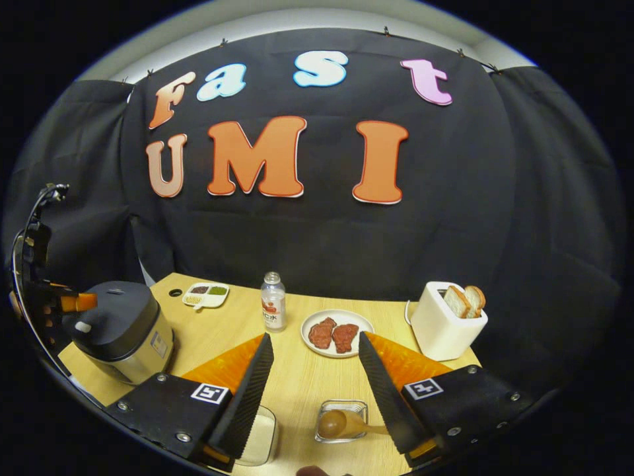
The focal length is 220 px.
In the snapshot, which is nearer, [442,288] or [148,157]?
[442,288]

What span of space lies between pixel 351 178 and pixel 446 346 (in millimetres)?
610

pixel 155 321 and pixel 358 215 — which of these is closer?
pixel 155 321

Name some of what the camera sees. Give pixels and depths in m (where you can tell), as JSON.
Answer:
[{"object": "rice cooker", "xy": [121, 330]}, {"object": "worktop", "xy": [296, 380], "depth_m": 0.365}, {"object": "chopstick holder", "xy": [343, 407]}]

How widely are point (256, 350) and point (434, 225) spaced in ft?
2.37

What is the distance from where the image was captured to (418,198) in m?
0.65

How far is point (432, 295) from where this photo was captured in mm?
480

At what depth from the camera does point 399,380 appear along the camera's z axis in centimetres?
7.5

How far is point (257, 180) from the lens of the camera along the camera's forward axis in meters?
0.69

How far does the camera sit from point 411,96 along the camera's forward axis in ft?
1.75

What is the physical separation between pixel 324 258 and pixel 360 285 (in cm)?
18.3

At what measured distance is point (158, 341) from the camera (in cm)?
29.3

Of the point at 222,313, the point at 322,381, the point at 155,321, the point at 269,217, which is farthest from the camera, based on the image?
the point at 269,217

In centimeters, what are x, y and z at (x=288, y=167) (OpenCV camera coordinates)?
(-9.3, -26.3, 66.1)

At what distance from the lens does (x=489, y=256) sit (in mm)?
646

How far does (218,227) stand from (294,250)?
317mm

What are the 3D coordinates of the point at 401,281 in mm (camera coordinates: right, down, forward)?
(323, 185, 746)

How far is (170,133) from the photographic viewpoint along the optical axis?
0.63 metres
